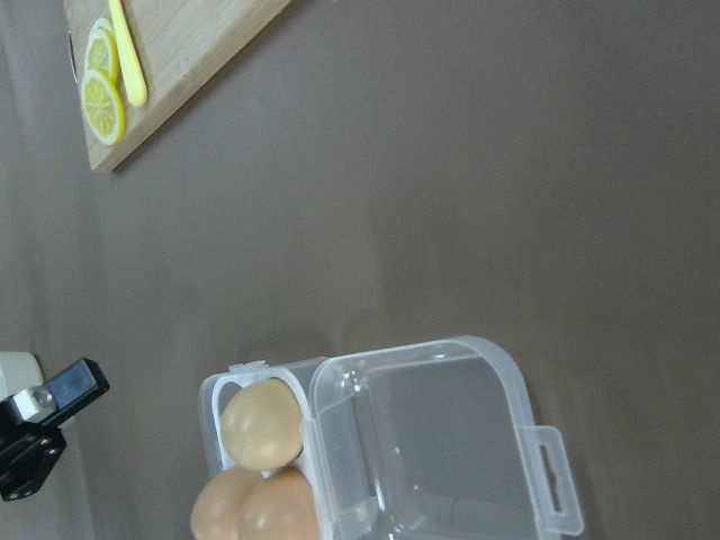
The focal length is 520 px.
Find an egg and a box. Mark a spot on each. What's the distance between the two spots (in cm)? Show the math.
Egg: pixel (261, 421), depth ≈ 24.5 cm
Box: pixel (425, 447), depth ≈ 24.2 cm
Gap in the image plane ≈ 7.8 cm
Depth gap = 24.5 - 24.2 = 0.3 cm
Distance = √(gap in the image plane² + depth gap²) = √(7.8² + 0.3²) = 7.8 cm
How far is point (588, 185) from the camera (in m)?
0.184
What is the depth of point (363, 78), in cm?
25.2
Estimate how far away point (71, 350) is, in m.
0.602
